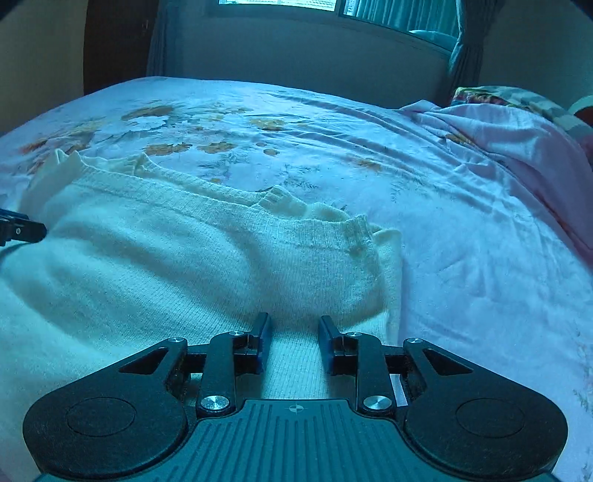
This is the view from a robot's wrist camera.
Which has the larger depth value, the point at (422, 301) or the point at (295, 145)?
the point at (295, 145)
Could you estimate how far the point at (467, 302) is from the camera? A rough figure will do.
189 millimetres
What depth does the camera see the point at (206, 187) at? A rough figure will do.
253 millimetres
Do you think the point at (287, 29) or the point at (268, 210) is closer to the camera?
the point at (268, 210)
